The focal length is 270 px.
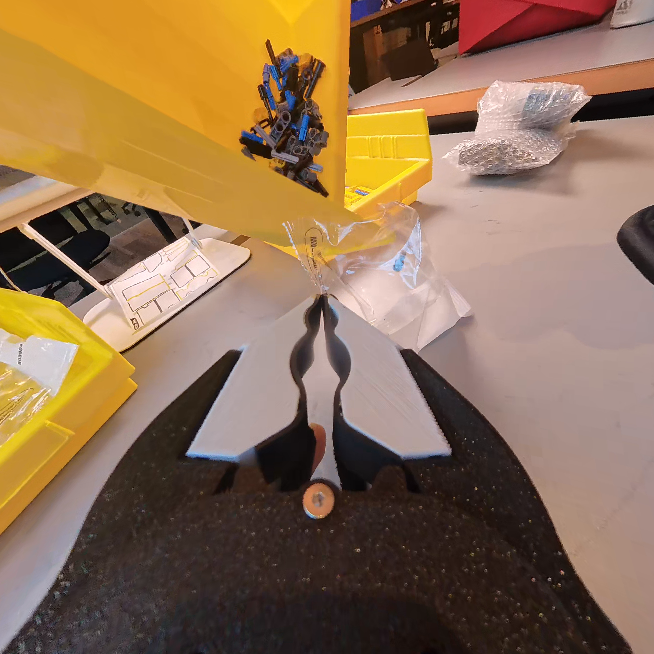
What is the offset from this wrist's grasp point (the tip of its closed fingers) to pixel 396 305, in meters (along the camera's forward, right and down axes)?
(0.015, 0.043, 0.001)

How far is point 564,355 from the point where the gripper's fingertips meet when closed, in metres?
0.17

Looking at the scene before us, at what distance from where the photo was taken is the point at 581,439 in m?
0.15

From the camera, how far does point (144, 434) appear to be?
6.8cm

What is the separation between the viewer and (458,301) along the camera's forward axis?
0.752 ft

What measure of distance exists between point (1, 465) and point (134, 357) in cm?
13.7

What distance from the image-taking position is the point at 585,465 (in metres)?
0.14

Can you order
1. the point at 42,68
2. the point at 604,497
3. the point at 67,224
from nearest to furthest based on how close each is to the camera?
the point at 42,68 → the point at 604,497 → the point at 67,224

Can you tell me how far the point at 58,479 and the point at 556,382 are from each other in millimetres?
377

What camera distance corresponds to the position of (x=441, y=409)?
0.07 m

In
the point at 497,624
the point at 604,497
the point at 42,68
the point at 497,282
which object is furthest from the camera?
the point at 497,282

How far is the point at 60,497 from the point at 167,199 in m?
0.24

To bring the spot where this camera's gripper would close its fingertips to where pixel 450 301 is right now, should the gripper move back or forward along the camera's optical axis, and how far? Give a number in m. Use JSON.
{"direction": "forward", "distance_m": 0.045}

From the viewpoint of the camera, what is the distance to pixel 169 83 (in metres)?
0.16

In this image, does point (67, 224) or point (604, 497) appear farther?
point (67, 224)

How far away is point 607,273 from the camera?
221 mm

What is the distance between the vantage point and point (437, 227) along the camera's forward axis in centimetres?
33.1

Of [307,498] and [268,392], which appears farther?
[268,392]

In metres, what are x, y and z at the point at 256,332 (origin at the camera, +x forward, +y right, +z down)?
(0.285, -0.073, 0.005)

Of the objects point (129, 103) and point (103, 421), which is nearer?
point (129, 103)

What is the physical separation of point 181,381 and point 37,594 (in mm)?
151

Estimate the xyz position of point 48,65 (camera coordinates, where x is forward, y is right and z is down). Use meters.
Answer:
(0.063, -0.064, -0.060)

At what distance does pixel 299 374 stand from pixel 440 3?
4.36 meters

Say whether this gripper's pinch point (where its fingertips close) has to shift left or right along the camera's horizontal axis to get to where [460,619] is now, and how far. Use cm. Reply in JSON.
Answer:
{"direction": "right", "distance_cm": 1.9}

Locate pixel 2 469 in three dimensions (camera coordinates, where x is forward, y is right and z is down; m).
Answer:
(0.184, -0.218, 0.095)

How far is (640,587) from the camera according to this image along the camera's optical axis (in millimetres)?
112

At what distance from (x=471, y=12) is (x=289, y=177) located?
0.92 m
